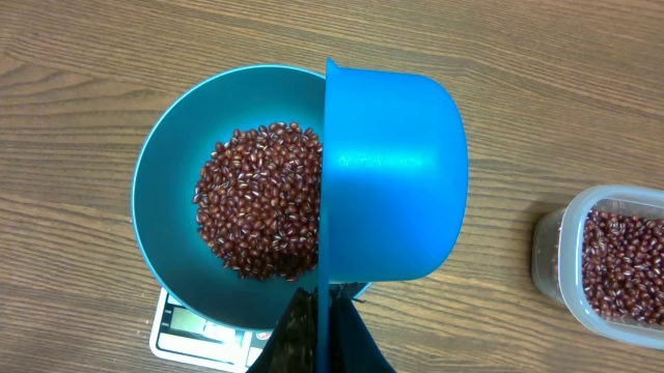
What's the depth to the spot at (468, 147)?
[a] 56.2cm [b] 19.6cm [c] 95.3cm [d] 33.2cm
[d]
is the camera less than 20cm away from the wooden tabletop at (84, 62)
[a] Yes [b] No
[b]
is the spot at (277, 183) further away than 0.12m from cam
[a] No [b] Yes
[b]
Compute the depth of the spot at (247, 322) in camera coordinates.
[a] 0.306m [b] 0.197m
[b]
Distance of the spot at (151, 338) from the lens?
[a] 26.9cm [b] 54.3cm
[a]
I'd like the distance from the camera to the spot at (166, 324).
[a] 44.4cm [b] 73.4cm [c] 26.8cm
[c]
